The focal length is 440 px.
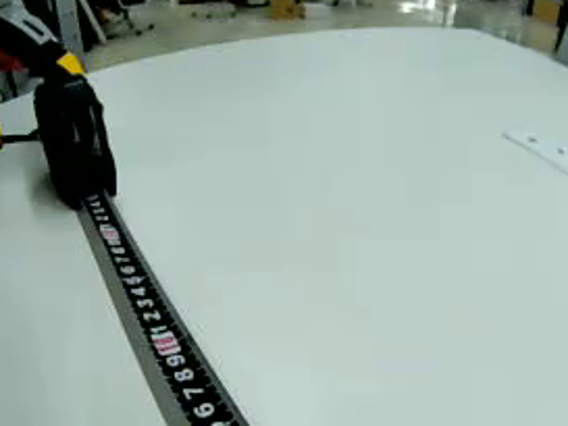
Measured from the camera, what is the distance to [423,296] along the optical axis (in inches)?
8.94

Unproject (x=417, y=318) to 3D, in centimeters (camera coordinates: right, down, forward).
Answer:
(6.9, 5.3, 21.4)

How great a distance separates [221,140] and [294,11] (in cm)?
437.0

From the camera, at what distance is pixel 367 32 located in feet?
2.588

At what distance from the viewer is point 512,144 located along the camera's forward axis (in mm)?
394

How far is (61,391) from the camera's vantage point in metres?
0.169

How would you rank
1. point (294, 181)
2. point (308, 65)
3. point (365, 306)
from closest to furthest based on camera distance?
point (365, 306), point (294, 181), point (308, 65)

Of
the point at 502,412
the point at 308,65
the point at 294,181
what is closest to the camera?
the point at 502,412

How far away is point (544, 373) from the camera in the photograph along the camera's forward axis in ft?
0.607

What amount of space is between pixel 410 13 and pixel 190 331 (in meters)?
4.983

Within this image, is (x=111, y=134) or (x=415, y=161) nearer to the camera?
(x=415, y=161)

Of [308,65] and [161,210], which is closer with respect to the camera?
[161,210]

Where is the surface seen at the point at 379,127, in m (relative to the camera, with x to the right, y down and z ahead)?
(0.090, -0.081, 0.406)

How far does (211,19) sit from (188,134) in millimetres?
4296

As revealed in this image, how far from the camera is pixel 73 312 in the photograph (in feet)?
0.697

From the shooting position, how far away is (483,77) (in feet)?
1.887

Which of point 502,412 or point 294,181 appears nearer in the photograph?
point 502,412

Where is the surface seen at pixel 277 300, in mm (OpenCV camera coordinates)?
(-3, 45, 224)

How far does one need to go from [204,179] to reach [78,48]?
905 millimetres

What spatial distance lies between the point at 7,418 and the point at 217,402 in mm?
100

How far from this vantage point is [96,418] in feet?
0.527

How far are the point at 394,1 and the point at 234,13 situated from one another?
1873 mm

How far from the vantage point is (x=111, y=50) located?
3.467 m
